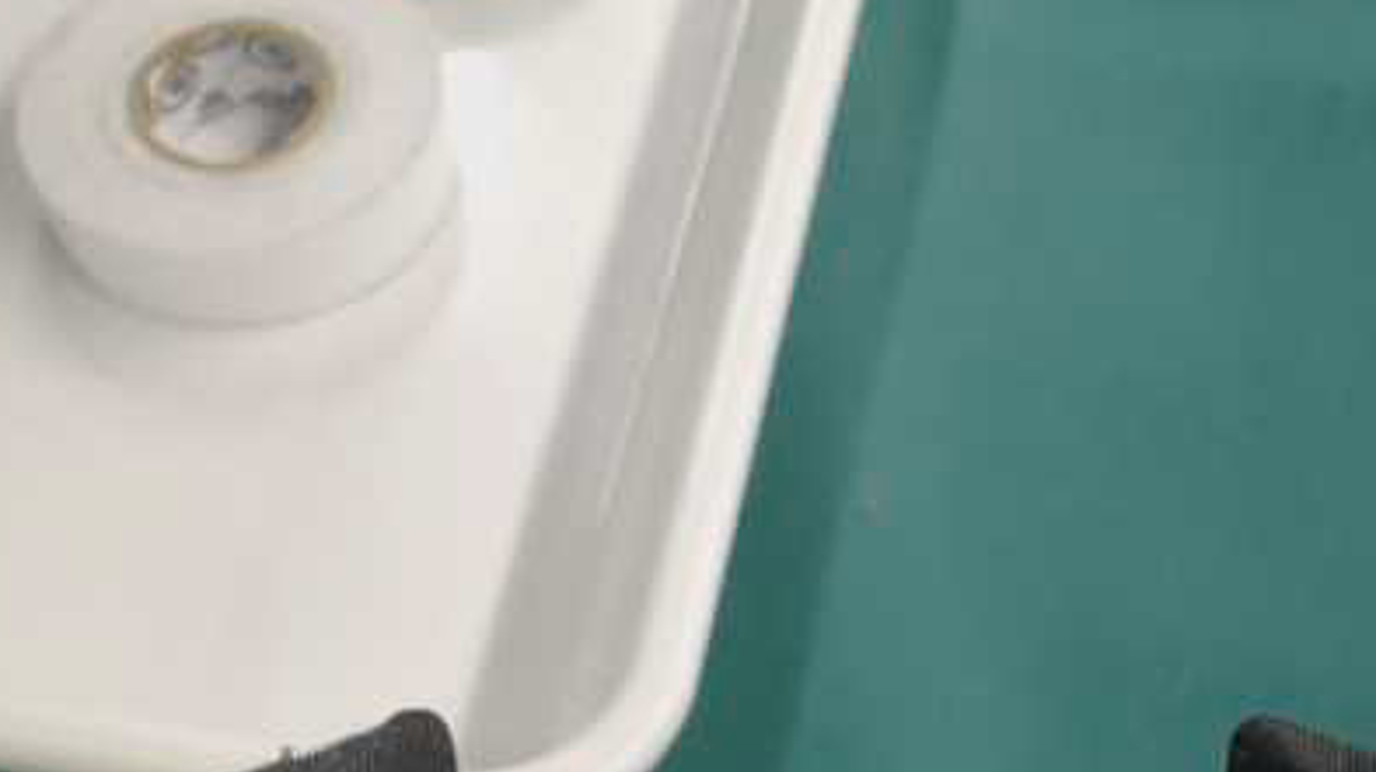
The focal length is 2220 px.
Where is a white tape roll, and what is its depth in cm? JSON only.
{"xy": [232, 120], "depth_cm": 40.7}
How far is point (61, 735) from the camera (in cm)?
31.3
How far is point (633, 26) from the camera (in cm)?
44.0
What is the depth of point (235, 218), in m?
0.386
